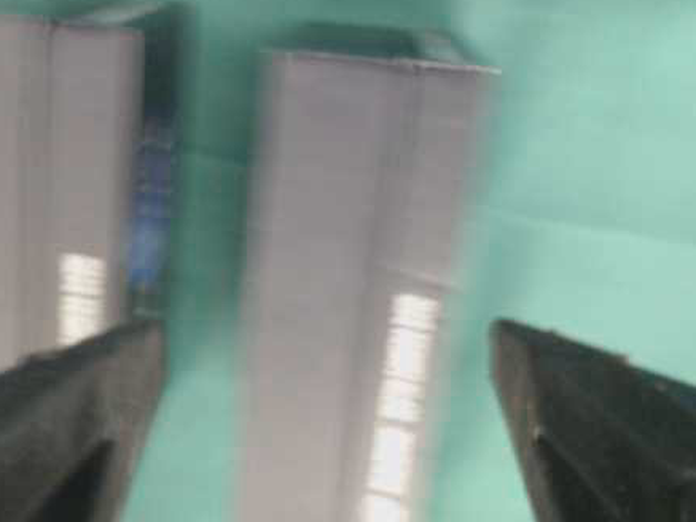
From the camera's point of view, which is nearer: the spot at pixel (470, 400) or the spot at pixel (309, 182)?
That would be the spot at pixel (309, 182).
From the camera's point of view, which is nearer: the spot at pixel (504, 93) or the spot at pixel (330, 64)?
That would be the spot at pixel (330, 64).
From where this photo was taken, how far away is the spot at pixel (578, 105)? Give it in mm.
Roughly 345 mm from the viewpoint.
What's the distance to the spot at pixel (556, 309) from the camera position? Give it in mm.
Roughly 368 mm from the viewpoint.
What's the distance from my viewpoint to the spot at pixel (158, 500)? Give it in mm.
About 396 mm from the camera.
How far do you reckon the spot at pixel (504, 93) is from the spot at pixel (330, 64)? Give it in mm.
108 mm or so.
